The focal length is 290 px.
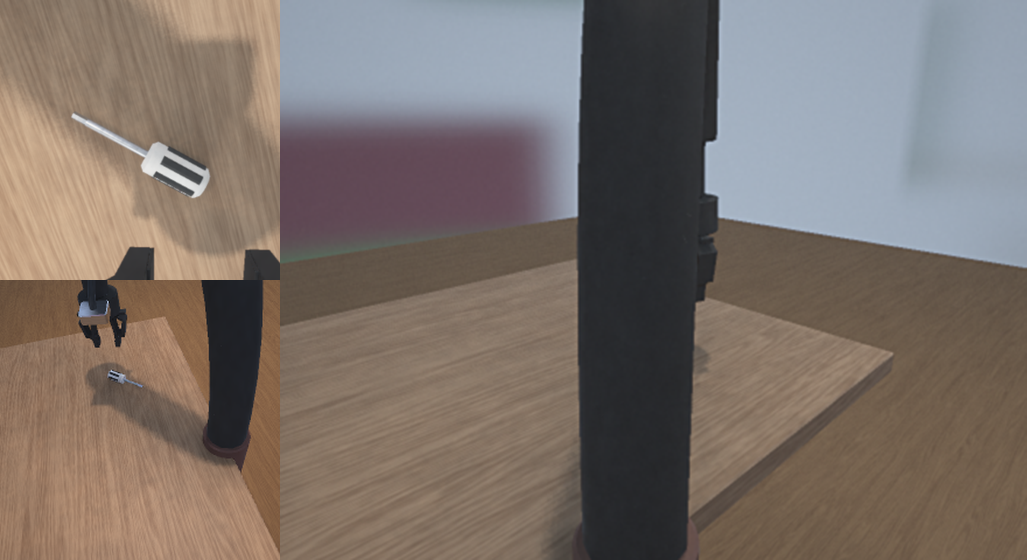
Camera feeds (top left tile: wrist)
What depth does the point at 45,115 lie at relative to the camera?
210mm

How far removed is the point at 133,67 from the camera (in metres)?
0.196

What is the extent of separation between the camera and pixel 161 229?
21.1 centimetres

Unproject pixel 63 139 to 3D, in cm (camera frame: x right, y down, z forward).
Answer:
(-5.2, 0.1, 21.0)

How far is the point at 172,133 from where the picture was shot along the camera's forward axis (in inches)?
7.85

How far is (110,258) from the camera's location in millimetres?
220

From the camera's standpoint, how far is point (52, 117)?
209mm

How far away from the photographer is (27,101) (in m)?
0.210

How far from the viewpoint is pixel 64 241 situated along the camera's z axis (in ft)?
0.732

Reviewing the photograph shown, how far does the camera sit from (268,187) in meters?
0.196

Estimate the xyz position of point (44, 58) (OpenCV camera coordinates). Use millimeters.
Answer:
(-62, -53, 204)
